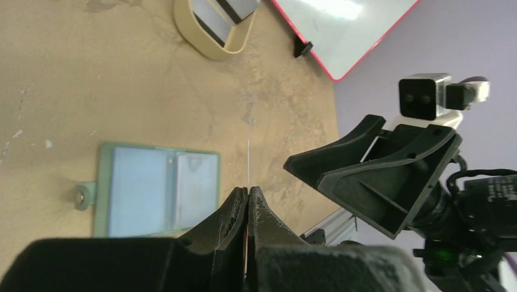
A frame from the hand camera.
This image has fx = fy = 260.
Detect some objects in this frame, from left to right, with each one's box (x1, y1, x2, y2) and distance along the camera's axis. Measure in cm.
- beige plastic container: [173, 0, 256, 60], 33.1 cm
- red framed whiteboard: [271, 0, 420, 82], 56.4 cm

